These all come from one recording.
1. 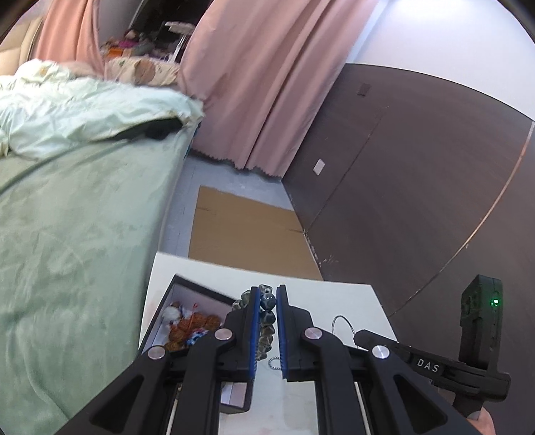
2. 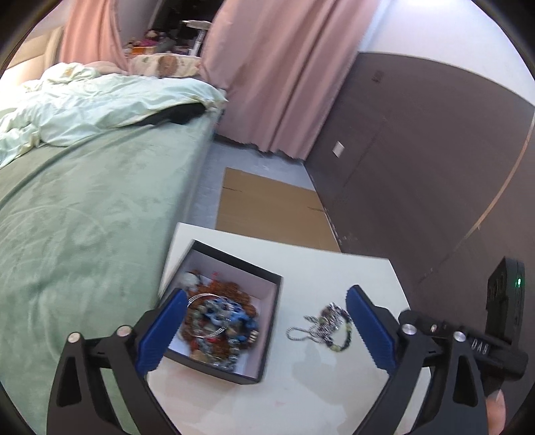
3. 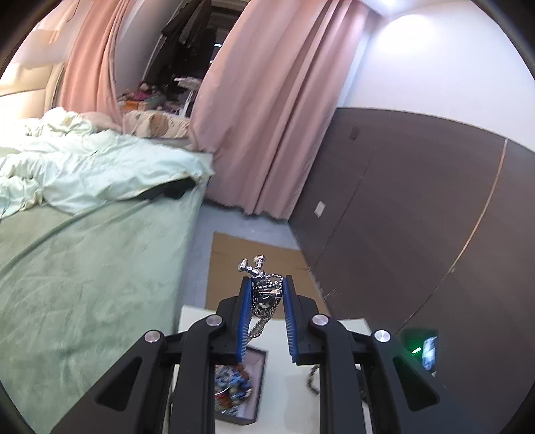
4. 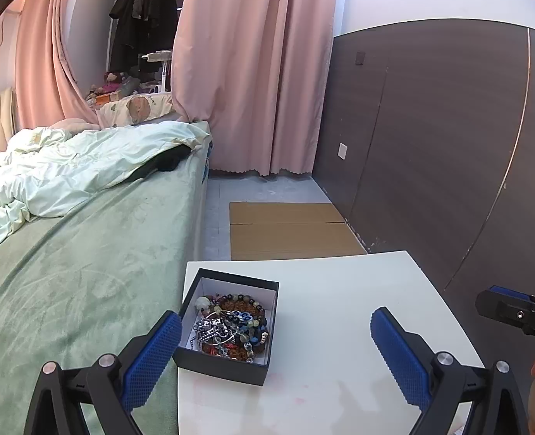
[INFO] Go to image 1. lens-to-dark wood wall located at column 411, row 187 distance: 77 cm
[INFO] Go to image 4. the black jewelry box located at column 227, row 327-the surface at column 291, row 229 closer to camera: the black jewelry box located at column 227, row 327
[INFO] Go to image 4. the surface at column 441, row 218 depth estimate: 70 cm
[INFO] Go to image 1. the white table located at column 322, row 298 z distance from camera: 37 cm
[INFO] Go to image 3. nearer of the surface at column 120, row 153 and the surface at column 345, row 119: the surface at column 120, row 153
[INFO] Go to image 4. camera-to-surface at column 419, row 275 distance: 40 cm
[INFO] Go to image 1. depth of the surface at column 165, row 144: 60 cm
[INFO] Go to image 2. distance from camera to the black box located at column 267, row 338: 17 cm
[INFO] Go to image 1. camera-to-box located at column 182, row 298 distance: 23 cm
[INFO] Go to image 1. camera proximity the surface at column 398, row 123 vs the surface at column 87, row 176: the surface at column 87, row 176
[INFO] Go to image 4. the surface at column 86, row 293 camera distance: 29 cm
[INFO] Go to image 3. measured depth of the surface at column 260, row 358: 27 cm
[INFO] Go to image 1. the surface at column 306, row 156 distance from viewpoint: 165 cm
